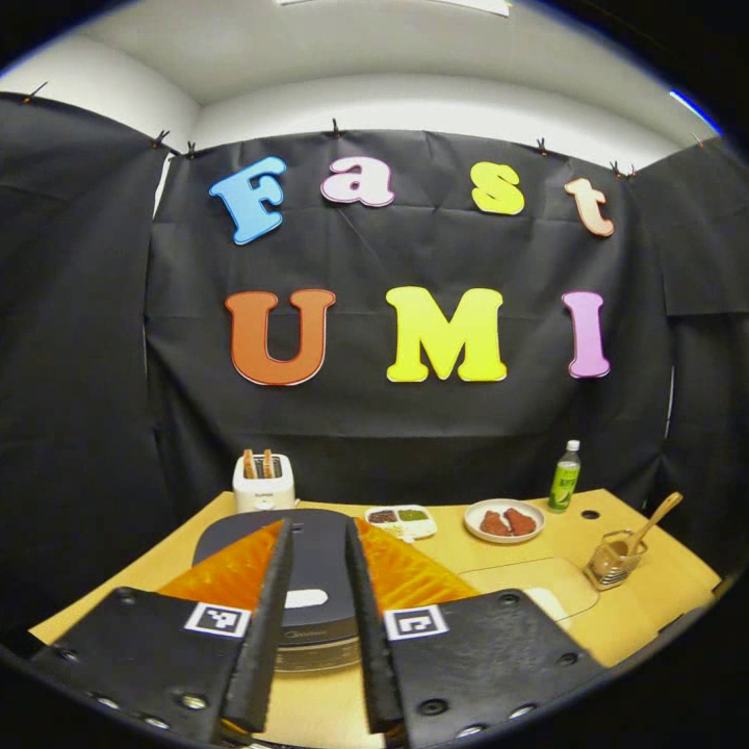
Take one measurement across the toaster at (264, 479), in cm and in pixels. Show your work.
Physical span ≈ 11.6 cm
Endpoints: (232, 482), (293, 477)
Span in pixels = √((293 - 232)² + (482 - 477)²) = 61 px
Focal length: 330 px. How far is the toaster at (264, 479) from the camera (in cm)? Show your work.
Depth = focal length × physical span / span in pixels = 330 × 11.6 / 61 = 62.8 cm
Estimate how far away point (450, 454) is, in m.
0.824
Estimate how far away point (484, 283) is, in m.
0.791
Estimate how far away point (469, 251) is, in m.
0.788
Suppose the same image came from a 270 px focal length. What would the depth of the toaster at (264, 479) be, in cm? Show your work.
Depth = focal length × physical span / span in pixels = 270 × 11.6 / 61 = 51.3 cm
